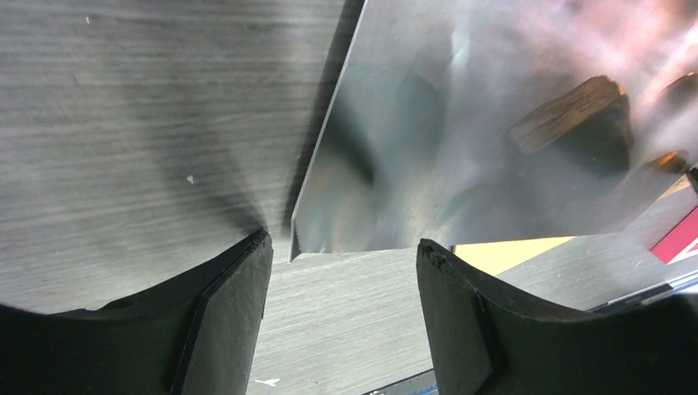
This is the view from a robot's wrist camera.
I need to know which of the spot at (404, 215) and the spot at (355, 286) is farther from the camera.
the spot at (355, 286)
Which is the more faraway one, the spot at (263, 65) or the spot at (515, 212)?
the spot at (515, 212)
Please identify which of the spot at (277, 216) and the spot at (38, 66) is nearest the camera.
the spot at (38, 66)
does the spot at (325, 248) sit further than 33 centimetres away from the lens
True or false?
false
